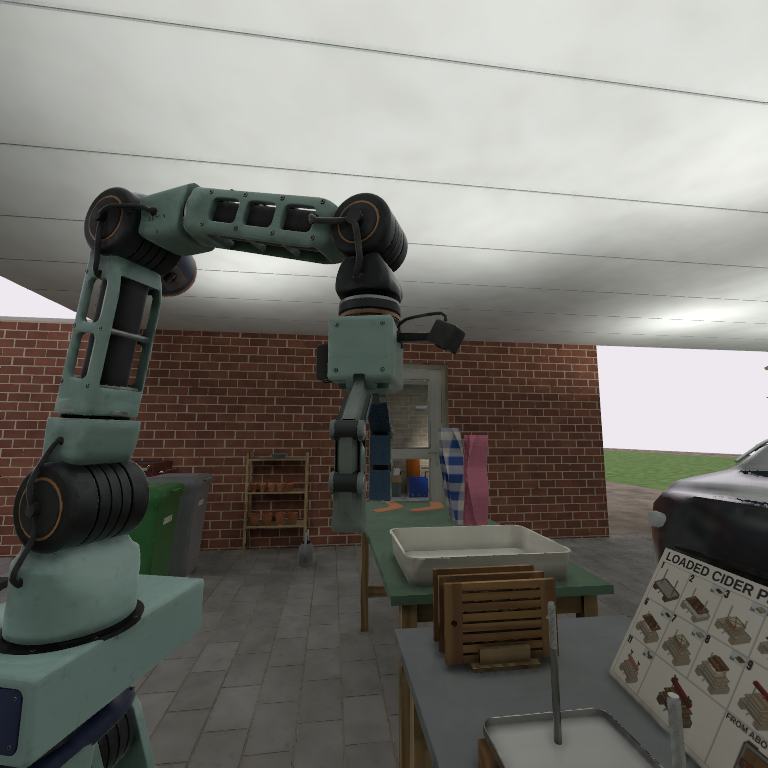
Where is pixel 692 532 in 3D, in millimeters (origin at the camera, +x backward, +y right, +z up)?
(-2257, 1781, -857)

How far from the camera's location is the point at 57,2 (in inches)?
42.90

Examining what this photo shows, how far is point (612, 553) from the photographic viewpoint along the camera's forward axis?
4.216 meters

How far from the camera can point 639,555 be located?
414.9 centimetres

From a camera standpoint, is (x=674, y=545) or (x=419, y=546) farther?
(x=674, y=545)

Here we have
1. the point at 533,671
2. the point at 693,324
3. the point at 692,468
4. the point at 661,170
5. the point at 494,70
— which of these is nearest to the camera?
the point at 533,671

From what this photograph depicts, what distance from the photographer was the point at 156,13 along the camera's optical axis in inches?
43.99

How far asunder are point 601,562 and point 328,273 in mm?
3812

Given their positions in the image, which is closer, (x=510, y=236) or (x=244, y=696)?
(x=244, y=696)

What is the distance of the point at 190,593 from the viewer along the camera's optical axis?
601 mm

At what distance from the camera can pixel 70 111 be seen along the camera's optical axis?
1458 millimetres

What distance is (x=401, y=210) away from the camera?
6.868 feet

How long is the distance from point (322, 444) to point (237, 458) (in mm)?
960

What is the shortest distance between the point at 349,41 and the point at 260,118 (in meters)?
0.468

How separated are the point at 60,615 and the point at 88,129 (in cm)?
186.5

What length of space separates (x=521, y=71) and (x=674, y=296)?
2922 millimetres

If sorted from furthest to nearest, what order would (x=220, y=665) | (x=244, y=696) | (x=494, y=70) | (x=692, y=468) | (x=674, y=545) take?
1. (x=692, y=468)
2. (x=674, y=545)
3. (x=220, y=665)
4. (x=244, y=696)
5. (x=494, y=70)

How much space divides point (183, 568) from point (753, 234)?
476.0cm

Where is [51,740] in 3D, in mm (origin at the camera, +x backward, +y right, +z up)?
(-388, -330, -354)

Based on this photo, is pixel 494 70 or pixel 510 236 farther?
pixel 510 236

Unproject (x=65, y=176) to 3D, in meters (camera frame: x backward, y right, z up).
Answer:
(-1.826, -1.487, 0.969)

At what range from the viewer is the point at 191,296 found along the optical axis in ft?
11.168

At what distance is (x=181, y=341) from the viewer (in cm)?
450.7
